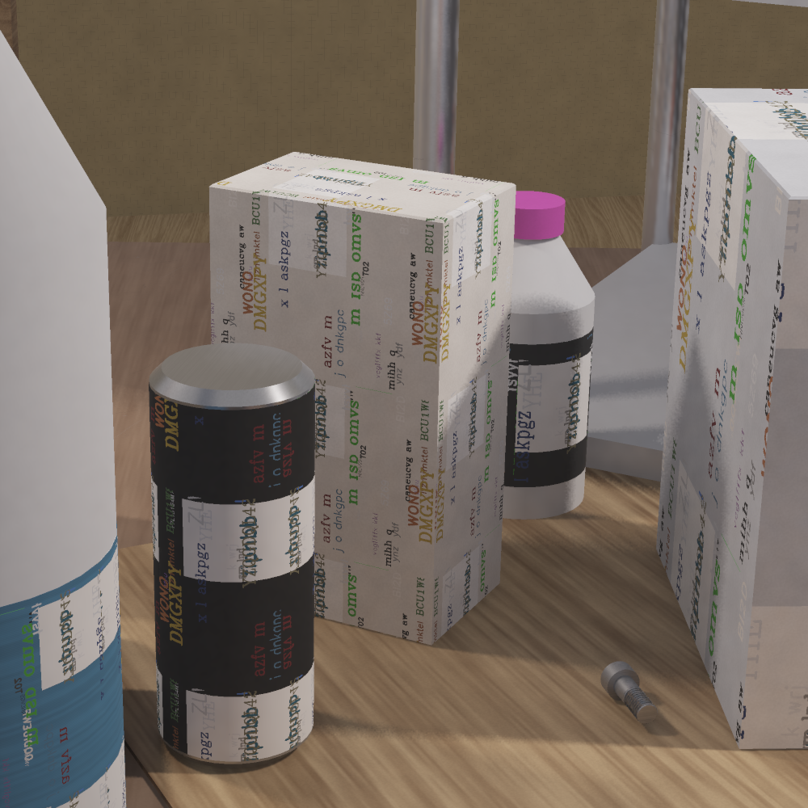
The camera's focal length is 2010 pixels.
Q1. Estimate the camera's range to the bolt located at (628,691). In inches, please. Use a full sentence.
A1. The bolt located at (628,691) is at a depth of 27.7 in.

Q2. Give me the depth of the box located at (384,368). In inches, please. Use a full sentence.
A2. The z-distance from the camera to the box located at (384,368) is 28.5 in.

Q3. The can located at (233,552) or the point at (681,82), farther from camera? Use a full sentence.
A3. Ranking the can located at (233,552) and the point at (681,82) by depth, the farther comes out as the point at (681,82).

